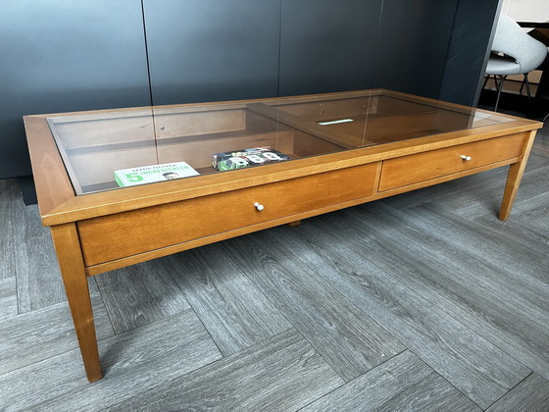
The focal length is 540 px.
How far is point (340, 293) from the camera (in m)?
1.602
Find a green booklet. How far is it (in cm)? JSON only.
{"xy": [153, 174], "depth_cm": 132.1}
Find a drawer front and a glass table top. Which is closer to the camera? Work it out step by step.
Drawer front: pixel (219, 213), depth ≈ 131.0 cm
Glass table top: pixel (240, 133), depth ≈ 170.1 cm
Compare the depths: 131.0 < 170.1
Closer to the camera: drawer front
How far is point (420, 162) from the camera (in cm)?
164.4
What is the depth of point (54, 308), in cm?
151.0
